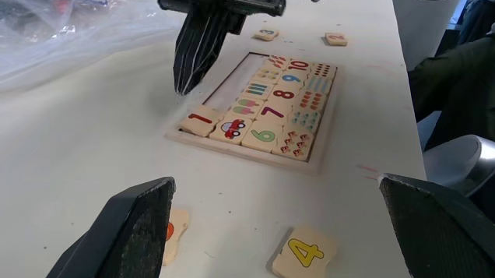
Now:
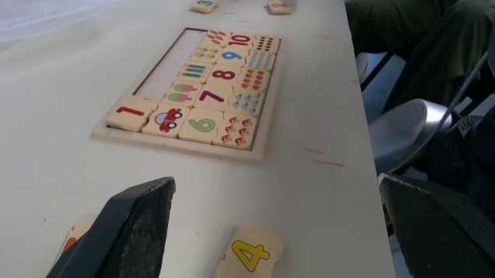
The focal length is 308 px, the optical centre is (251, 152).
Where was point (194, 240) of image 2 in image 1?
[253, 234]
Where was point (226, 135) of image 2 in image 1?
[285, 146]
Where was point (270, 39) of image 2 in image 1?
[327, 66]
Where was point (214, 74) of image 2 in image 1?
[275, 93]
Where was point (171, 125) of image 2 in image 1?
[235, 133]
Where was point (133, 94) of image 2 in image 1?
[203, 104]
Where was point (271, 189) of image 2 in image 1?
[325, 198]
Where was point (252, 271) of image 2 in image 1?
[307, 267]
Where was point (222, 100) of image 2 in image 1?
[282, 115]
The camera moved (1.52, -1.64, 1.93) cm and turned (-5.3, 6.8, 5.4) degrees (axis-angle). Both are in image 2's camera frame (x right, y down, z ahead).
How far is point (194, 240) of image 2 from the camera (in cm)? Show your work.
In image 1: (253, 234)
Lens distortion: small
With the camera's turn undone = (253, 234) rotated by (5.3, -6.8, -5.4) degrees = (223, 206)
Disparity in y = 206 - 240 = -34 px
Pixels from centre = 206 - 152 = 54 px
Depth = (focal length * move down - pixels from centre * move ahead) / disparity = (308 * (-1.64) - 54 * 1.93) / (-34) = (-505.12 - 104.22) / (-34) = -609.34 / (-34) = 17.9 cm
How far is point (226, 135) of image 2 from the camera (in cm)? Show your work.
In image 1: (285, 146)
Lens distortion: small
With the camera's turn undone = (285, 146) rotated by (5.3, -6.8, -5.4) degrees = (246, 116)
Disparity in x = 246 - 226 = 20 px
Pixels from centre = 246 - 251 = -5 px
Depth = (focal length * move right - pixels from centre * move ahead) / disparity = (308 * 1.52 - (-5) * 1.93) / 20 = (468.16 - (-9.65)) / 20 = 477.81 / 20 = 23.9 cm
